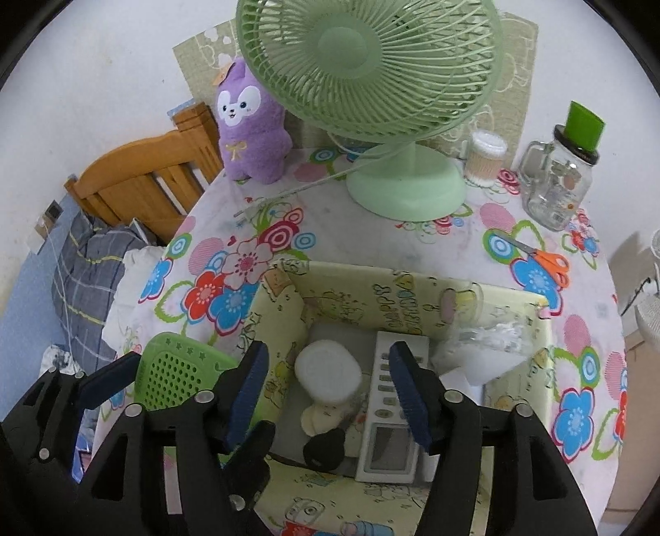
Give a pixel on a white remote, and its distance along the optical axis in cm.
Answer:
(392, 408), 16.7 cm

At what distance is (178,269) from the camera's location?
32.4cm

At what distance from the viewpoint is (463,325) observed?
5.41 inches

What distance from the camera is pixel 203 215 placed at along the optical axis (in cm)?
37.7

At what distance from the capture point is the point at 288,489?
11.3 cm

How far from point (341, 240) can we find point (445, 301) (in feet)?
0.56

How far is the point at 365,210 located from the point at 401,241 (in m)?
0.07

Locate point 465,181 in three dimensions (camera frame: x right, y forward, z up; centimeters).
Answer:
(21.0, 32.7, 15.4)

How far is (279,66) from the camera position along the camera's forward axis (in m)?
0.15

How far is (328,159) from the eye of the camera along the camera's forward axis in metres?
0.40

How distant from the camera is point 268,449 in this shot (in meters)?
0.10

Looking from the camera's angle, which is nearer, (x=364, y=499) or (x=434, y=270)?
(x=364, y=499)

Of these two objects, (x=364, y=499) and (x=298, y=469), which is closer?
(x=364, y=499)

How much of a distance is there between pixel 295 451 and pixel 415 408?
0.520 ft

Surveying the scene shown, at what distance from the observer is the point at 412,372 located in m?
0.09

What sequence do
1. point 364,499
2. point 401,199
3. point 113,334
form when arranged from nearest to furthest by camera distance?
point 364,499 < point 401,199 < point 113,334

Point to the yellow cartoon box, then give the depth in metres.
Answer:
[413, 289], 0.154 metres

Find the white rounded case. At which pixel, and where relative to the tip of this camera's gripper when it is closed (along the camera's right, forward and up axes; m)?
(328,371), offset (-0.001, 0.060, -0.033)

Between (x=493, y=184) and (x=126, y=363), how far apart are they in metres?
0.48

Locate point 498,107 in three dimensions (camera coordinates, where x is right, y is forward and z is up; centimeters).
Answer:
(26.4, 25.6, 27.2)
